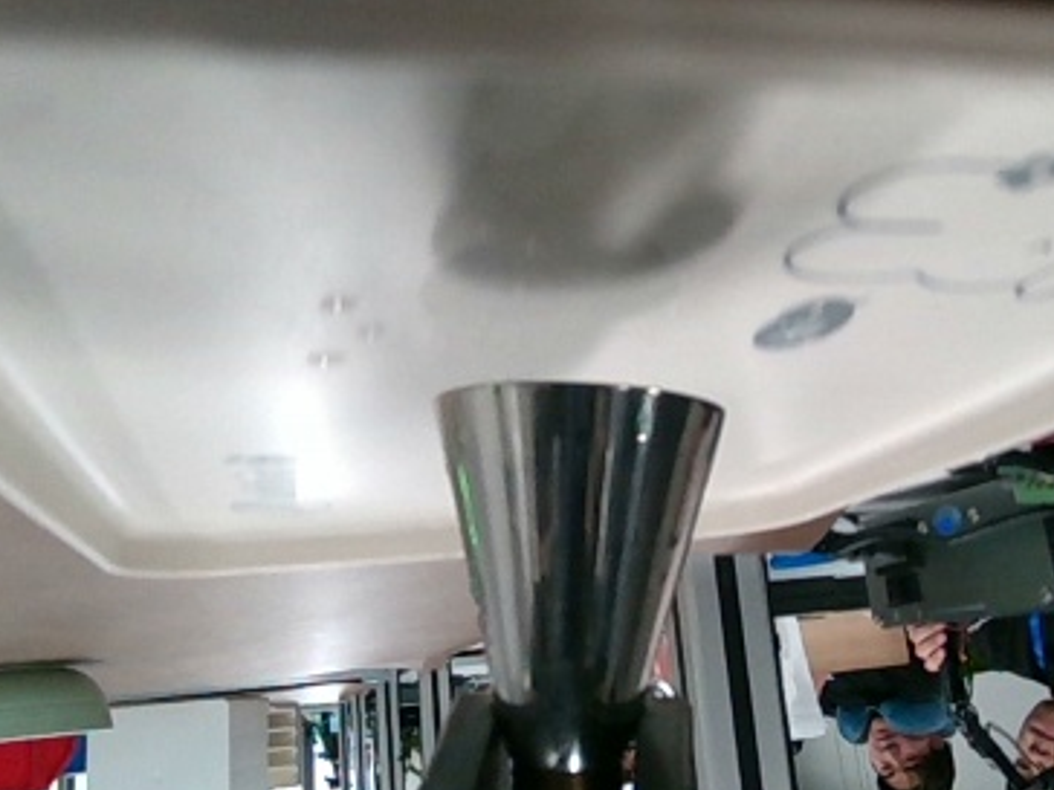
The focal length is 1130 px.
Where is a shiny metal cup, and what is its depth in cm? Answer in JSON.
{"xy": [580, 481], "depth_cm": 13.6}
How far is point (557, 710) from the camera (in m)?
0.139
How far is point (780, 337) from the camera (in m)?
0.214
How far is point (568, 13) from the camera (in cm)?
9.6
